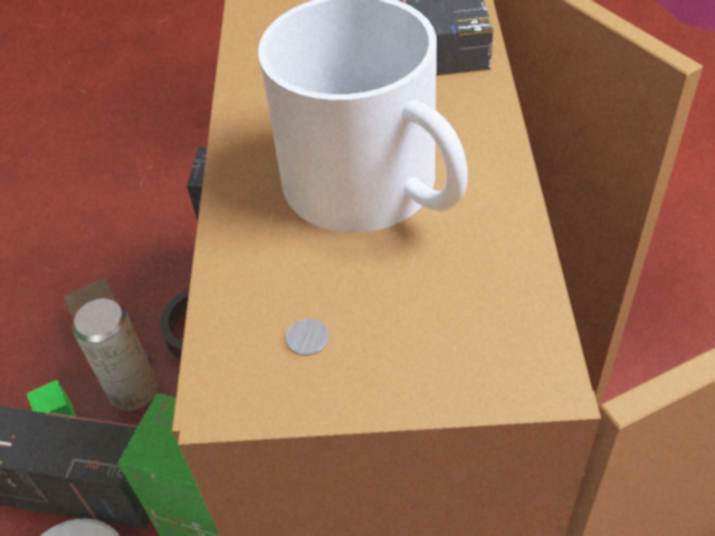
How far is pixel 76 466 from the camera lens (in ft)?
2.473

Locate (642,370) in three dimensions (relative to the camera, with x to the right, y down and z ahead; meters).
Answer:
(0.302, 0.108, 0.892)

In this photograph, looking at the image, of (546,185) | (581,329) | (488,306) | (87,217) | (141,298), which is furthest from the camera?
(87,217)

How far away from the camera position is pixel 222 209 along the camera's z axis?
46.8cm

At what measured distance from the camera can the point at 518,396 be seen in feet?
1.240

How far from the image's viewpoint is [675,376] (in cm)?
38.0

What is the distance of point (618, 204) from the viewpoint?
2.093 feet

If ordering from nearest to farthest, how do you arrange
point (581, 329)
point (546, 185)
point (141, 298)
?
1. point (546, 185)
2. point (581, 329)
3. point (141, 298)

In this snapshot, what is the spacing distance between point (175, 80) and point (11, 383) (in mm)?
546

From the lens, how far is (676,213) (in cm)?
103.4

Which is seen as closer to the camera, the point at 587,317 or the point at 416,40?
the point at 416,40

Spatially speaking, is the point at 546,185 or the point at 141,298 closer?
the point at 546,185

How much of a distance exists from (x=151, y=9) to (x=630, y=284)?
1.023m

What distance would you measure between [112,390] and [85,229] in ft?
0.967

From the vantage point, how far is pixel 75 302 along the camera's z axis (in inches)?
36.83

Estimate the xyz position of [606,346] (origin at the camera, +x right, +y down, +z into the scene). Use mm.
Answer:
(220, 70, 746)

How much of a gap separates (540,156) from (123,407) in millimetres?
501

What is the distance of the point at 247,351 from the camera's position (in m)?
0.404

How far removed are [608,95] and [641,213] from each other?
0.304ft

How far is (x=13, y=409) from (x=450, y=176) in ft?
1.877

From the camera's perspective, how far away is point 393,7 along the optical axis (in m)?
0.433

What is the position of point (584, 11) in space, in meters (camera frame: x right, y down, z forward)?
(0.154, -0.174, 0.571)

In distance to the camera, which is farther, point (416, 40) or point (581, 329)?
point (581, 329)
